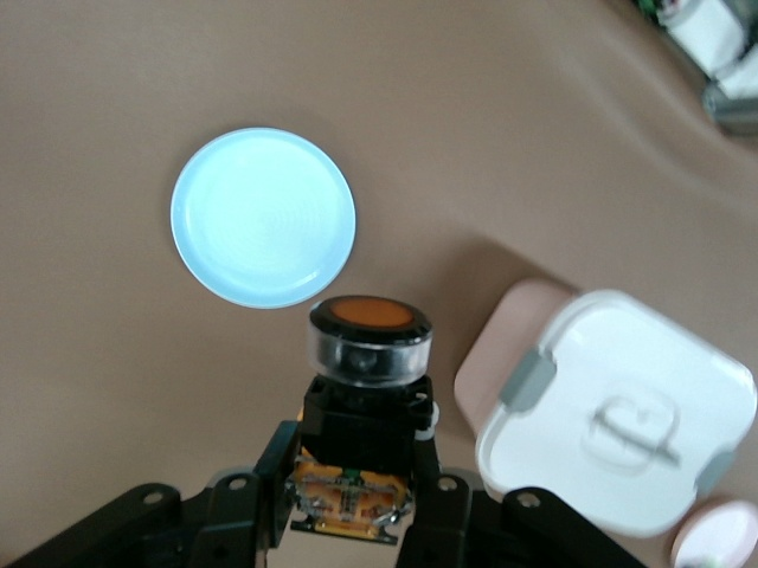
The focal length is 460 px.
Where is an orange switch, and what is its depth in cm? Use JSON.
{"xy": [368, 343], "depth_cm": 11.8}
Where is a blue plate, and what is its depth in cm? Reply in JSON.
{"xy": [263, 215], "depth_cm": 48.5}
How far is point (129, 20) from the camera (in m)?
0.409
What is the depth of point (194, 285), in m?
0.493
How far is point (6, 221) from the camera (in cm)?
43.3
